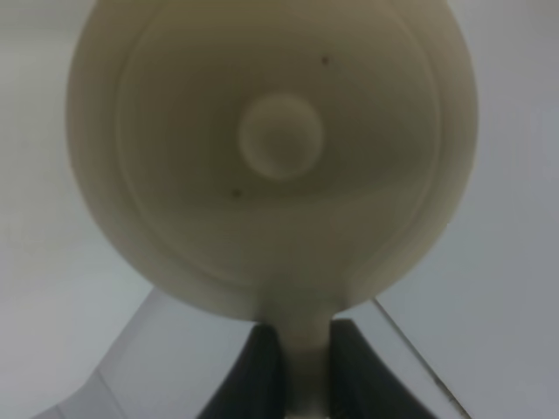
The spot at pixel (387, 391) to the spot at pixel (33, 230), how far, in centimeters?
23.6 centimeters
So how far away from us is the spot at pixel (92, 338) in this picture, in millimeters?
473 millimeters
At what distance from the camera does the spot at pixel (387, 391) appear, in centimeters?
8.6 centimeters
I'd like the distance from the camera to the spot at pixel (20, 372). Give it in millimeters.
420 millimeters
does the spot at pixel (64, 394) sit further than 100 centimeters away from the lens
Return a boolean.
False
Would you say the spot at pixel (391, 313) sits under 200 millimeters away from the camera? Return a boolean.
False
